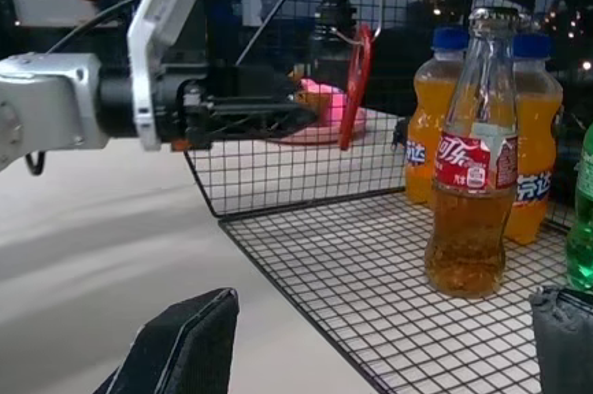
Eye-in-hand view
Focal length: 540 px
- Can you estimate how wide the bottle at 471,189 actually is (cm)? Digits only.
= 5.2
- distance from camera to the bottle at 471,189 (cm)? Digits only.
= 34.1
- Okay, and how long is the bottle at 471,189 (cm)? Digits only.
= 17.4
